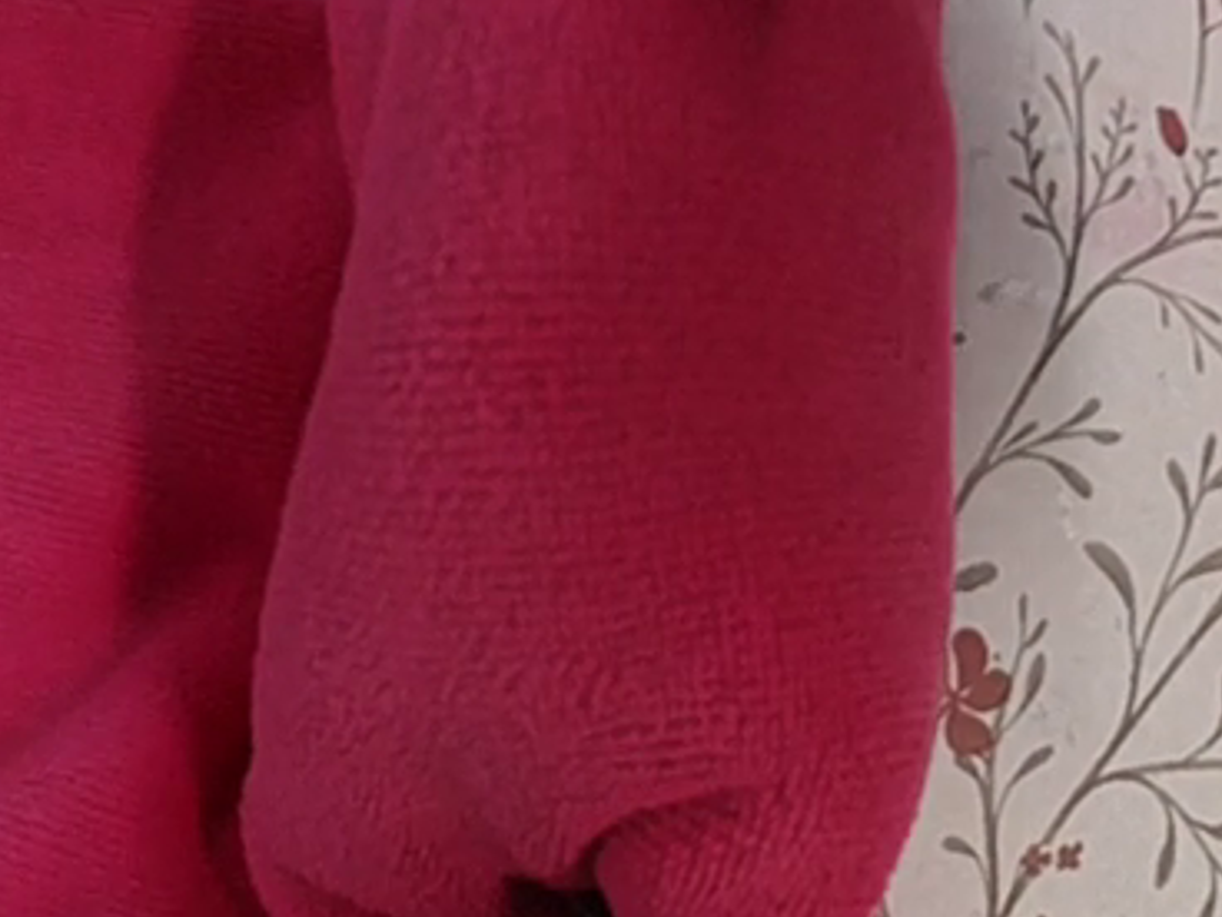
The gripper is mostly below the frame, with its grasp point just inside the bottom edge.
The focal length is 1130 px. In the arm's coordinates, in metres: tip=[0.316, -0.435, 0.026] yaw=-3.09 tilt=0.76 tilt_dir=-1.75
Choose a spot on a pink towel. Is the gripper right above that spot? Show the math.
Pink towel: pixel (360, 509)
Spot straight below the gripper: (668, 865)
Offset right in the picture ≈ -0.029 m
Offset up in the picture ≈ 0.033 m
Picture right, in the arm's axes = (cos(yaw), sin(yaw)) = (cos(-3.09), sin(-3.09)) = (-0.999, -0.052)
Picture up, in the arm's axes = (-sin(yaw), cos(yaw)) = (0.052, -0.999)
Move = offset right × picture right + offset up × picture up = -0.029 × (-0.999, -0.052) + 0.033 × (0.052, -0.999) = (0.031, -0.031) m
Goal = tip + move = (0.316, -0.435) + (0.031, -0.031) = (0.347, -0.466) m
Distance to move = √(0.031² + (-0.031)²) = 0.044 m
Lined up (within 0.02 m)? 0.044 ≥ 0.02, so no
